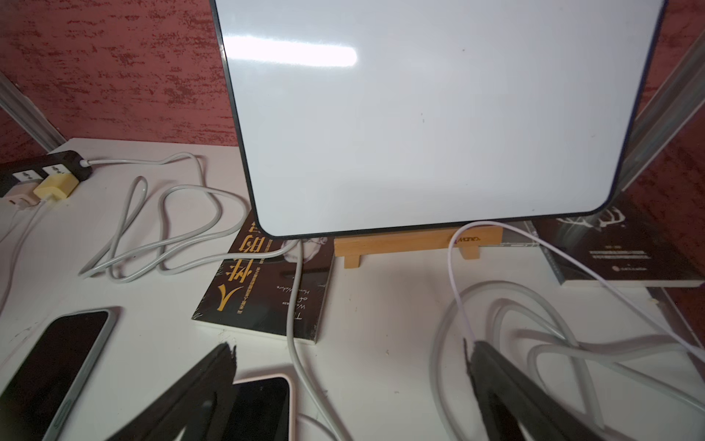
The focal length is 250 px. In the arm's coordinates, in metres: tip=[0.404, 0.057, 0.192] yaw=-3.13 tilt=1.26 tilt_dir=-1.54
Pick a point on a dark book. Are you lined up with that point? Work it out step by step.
Dark book: pixel (246, 299)
Spot straight below the gripper: (364, 429)
Gap right in the image ≈ -0.134 m
Gap up in the image ≈ 0.110 m
Image right, in the arm's axes = (cos(yaw), sin(yaw)) = (cos(-3.13), sin(-3.13)) = (-1.000, -0.012)
Image up, in the arm's axes = (-sin(yaw), cos(yaw)) = (0.012, -1.000)
Move = gap right × image right + gap up × image up = -0.134 × (-1.000, -0.012) + 0.110 × (0.012, -1.000) = (0.135, -0.108) m
New position = tip + move = (0.404, 0.057) + (0.135, -0.108) = (0.539, -0.051) m
Distance to move = √(0.135² + (-0.108)²) = 0.173 m
Lined up (within 0.02 m)? 0.173 ≥ 0.02, so no
